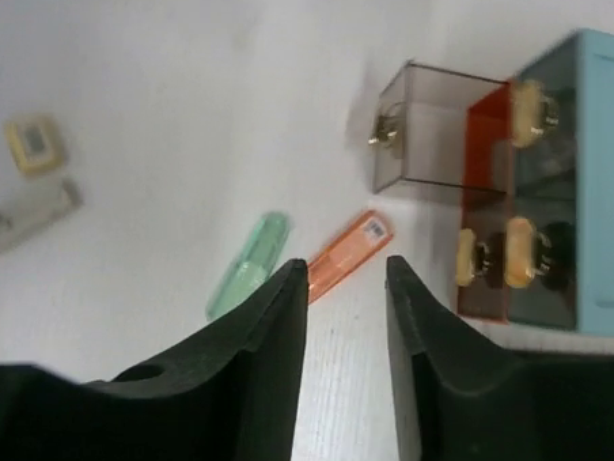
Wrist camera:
**Question:** I need the distance between the fingertips and the orange marker. Roughly is fine. Tell me briefly.
**Answer:** It measures 9 inches.

